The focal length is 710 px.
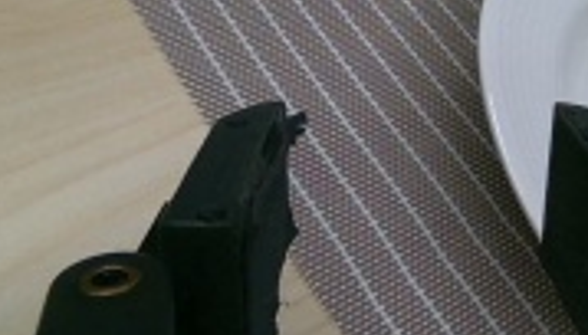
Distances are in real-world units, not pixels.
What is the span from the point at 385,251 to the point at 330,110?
0.048 meters

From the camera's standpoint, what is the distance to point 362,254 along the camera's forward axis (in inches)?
7.67

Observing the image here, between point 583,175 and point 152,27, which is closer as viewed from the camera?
point 583,175

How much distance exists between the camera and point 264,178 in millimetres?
83

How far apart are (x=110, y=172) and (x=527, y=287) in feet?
0.392

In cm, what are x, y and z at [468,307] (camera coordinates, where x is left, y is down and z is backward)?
(-4.8, 3.8, -19.2)

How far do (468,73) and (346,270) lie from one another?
0.089 metres

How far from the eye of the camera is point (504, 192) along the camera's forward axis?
0.215 metres

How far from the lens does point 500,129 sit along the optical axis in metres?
0.179

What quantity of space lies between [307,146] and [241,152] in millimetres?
123

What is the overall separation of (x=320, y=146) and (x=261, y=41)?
0.138 feet

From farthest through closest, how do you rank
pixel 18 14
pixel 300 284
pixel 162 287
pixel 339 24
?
1. pixel 339 24
2. pixel 18 14
3. pixel 300 284
4. pixel 162 287

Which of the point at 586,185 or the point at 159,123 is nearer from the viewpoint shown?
the point at 586,185

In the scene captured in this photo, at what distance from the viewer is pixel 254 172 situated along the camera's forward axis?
0.269 ft

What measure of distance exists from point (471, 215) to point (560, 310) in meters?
0.036

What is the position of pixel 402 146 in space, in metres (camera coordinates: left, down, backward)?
(-0.034, -0.007, -0.217)

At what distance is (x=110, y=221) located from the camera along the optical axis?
0.186m

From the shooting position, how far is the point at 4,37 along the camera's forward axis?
0.683 feet

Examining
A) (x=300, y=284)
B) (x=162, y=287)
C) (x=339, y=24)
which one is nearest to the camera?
(x=162, y=287)

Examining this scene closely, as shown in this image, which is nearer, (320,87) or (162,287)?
(162,287)

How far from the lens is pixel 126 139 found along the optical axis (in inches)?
7.85

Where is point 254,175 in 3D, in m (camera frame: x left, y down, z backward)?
(0.004, 0.001, -0.081)

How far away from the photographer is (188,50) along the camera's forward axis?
219 mm
